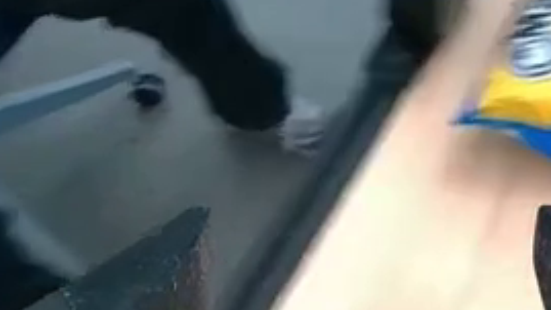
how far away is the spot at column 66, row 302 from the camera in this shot 0.074 metres
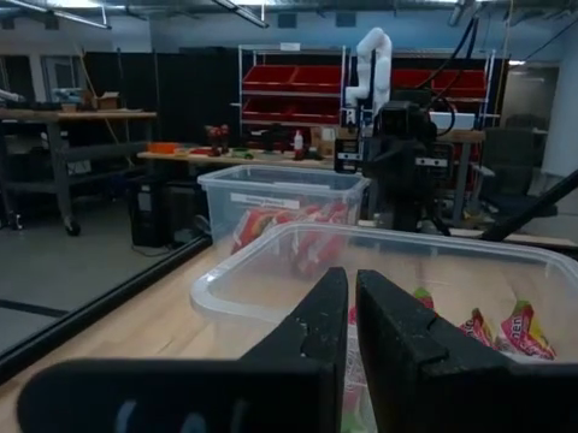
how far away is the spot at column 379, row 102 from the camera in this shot 2.543 metres
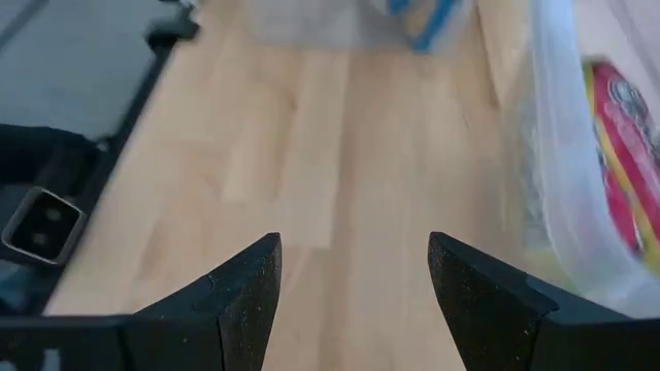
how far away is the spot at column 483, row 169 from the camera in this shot 0.264 metres
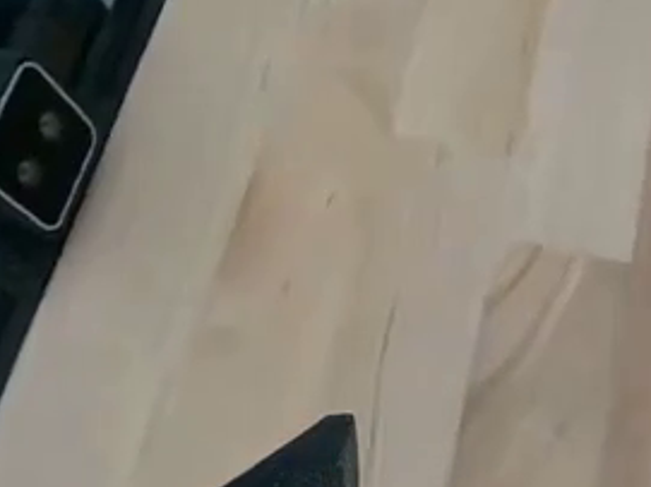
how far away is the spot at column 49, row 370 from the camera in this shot 0.270 metres
